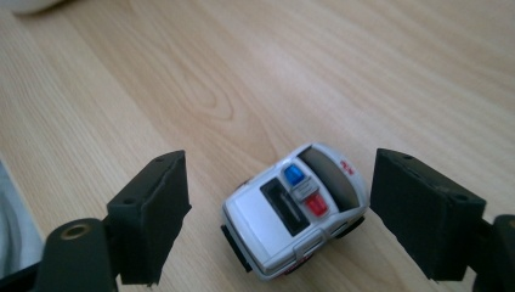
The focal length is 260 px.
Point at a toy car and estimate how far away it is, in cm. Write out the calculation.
Pixel: (299, 206)
Endpoints: (233, 250), (355, 168)
Span in the image = sqrt((355 - 233)^2 + (250 - 168)^2) = 147 px
Physical span ≈ 6.4 cm
Distance = focal length * physical span / span in the image = 260 * 6.4 / 147 = 11.3 cm
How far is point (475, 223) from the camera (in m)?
0.064
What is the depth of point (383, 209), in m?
0.093
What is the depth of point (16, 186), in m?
0.151
